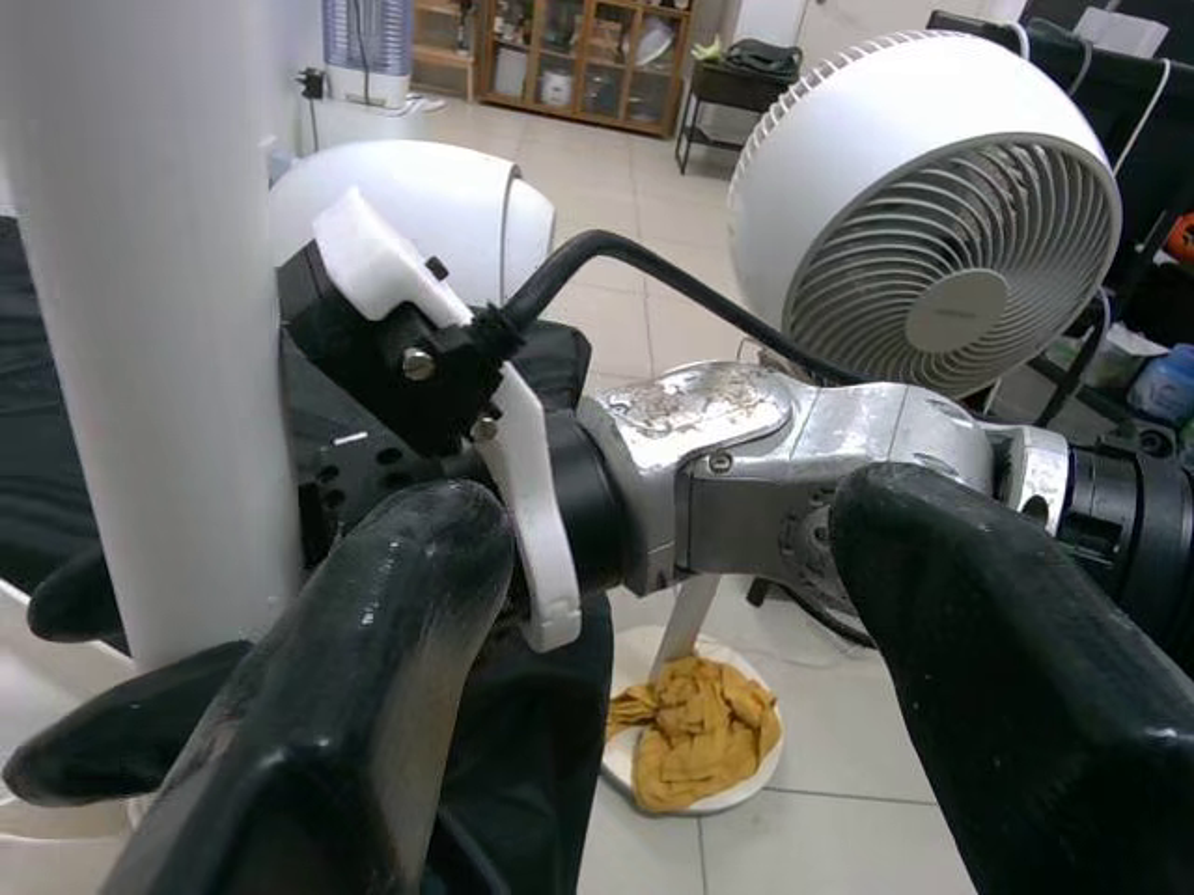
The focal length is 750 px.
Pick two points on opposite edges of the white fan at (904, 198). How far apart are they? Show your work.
Real size ≈ 26.3 cm
Edge pixels: (783, 95), (1061, 332)
Apparent size = √((1061 − 783)² + (332 − 95)²) = 365 px
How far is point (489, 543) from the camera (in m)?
0.090
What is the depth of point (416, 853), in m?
0.066
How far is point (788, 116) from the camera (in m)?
0.491
